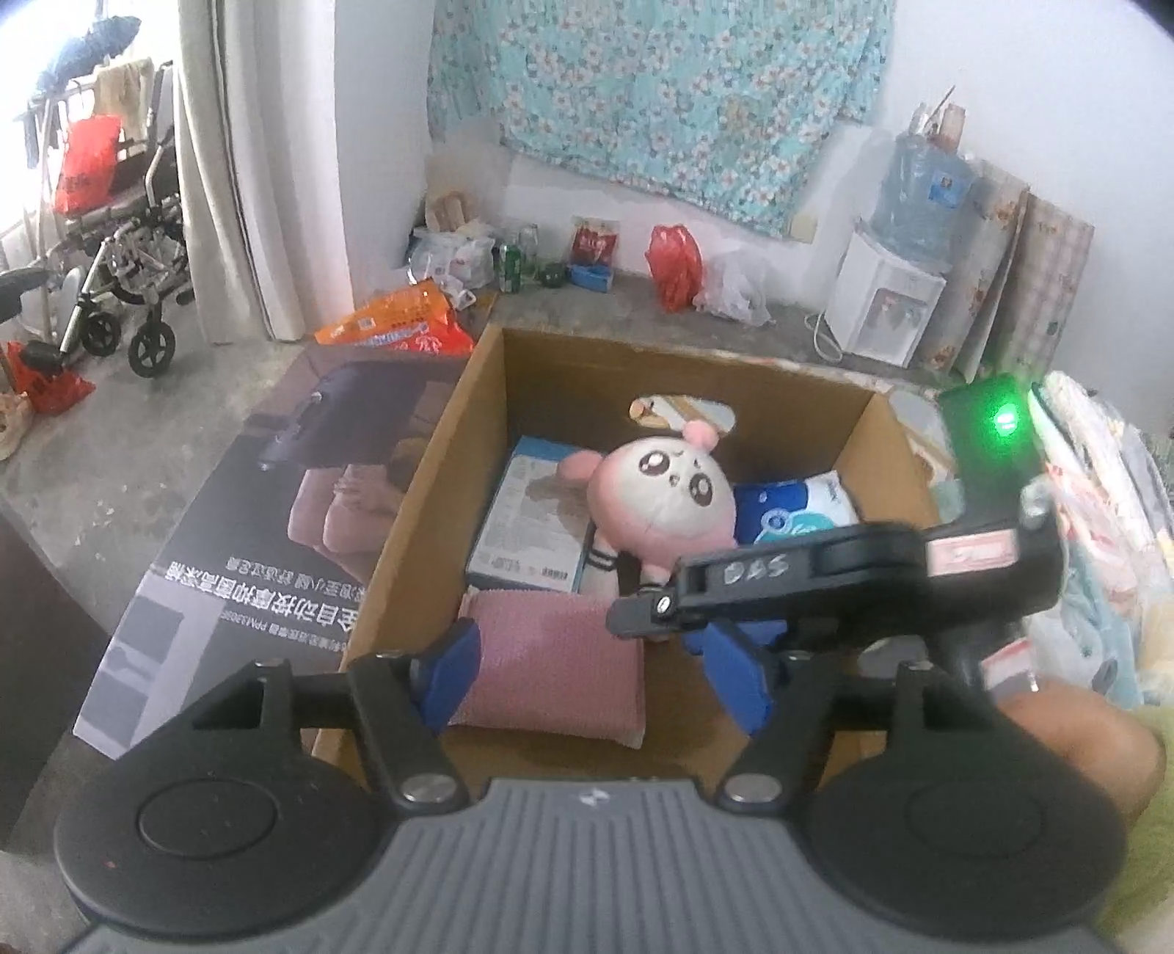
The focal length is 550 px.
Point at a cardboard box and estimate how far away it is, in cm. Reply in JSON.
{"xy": [564, 389], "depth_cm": 41.2}
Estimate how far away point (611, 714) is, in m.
0.284
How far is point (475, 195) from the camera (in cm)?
163.1
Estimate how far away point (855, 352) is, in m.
1.616
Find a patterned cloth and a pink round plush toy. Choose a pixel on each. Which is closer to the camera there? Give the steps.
Patterned cloth: at (711, 104), depth: about 133.6 cm
Pink round plush toy: at (658, 494), depth: about 32.8 cm
Comparison: 32.8 < 133.6
Closer: pink round plush toy
